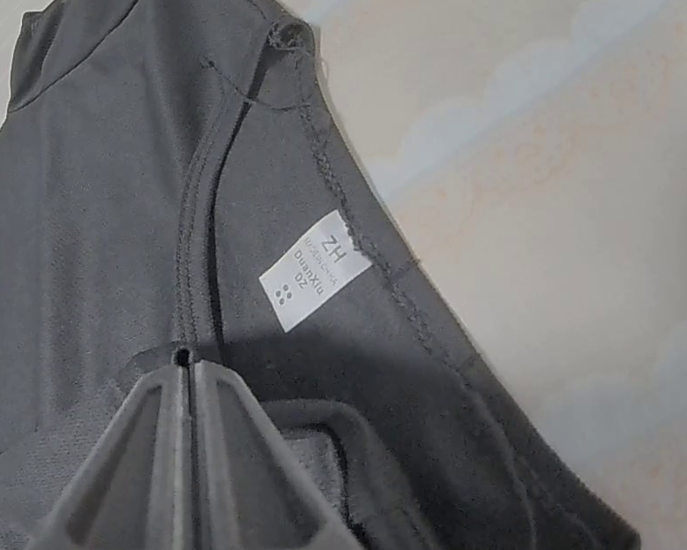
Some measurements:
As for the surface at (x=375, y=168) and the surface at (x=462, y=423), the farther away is the surface at (x=375, y=168).
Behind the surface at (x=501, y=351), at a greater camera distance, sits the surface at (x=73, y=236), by 2.9 inches.
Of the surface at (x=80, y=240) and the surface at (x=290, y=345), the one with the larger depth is the surface at (x=80, y=240).
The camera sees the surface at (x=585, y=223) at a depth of 4.1 inches.
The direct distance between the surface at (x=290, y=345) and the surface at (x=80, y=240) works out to 4.6 inches.
